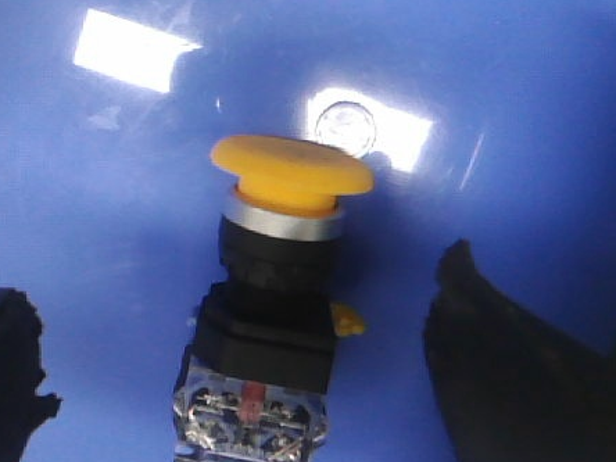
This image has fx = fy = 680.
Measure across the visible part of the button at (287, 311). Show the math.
True size ≈ 4.2 cm
Edge pixels: (205, 298), (364, 323)
Apparent size = sqrt((364 - 205)^2 + (323 - 298)^2) = 161 px
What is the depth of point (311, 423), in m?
0.15
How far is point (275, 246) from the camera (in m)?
0.15
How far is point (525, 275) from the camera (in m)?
0.18
